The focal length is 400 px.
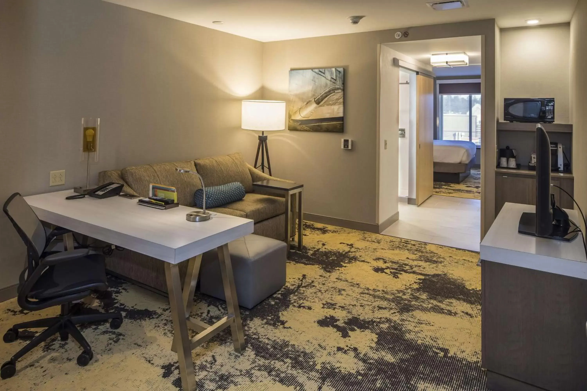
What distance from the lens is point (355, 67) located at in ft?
15.4

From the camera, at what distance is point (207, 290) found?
9.98 ft

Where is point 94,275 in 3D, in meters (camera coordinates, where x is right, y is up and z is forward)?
(-1.11, -0.45, 2.23)

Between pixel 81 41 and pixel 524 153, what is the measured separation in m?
4.50

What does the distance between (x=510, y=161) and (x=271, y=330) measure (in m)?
3.22

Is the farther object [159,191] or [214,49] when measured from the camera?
[214,49]

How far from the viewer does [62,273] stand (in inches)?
88.8

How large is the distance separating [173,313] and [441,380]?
1.43m

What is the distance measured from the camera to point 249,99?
5172 millimetres

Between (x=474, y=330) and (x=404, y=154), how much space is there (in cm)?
417

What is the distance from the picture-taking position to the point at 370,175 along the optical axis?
4.74m

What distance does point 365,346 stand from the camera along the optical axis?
95.2 inches

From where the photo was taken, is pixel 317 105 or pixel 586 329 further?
pixel 317 105

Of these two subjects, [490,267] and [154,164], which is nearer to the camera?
[490,267]

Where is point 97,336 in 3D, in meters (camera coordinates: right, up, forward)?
(-1.22, -0.88, 2.48)

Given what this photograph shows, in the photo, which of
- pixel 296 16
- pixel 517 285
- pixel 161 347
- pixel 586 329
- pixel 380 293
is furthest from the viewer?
pixel 296 16

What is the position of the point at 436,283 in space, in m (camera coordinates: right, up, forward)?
(1.20, -0.74, 3.36)

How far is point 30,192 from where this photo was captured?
9.97 feet

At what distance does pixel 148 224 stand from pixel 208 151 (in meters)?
2.48

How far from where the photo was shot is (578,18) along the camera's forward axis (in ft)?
10.4

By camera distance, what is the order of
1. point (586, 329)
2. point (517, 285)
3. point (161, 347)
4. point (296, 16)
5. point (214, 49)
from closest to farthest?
point (586, 329) < point (517, 285) < point (161, 347) < point (296, 16) < point (214, 49)

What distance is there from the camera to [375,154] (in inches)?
184

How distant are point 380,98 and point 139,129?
2648mm
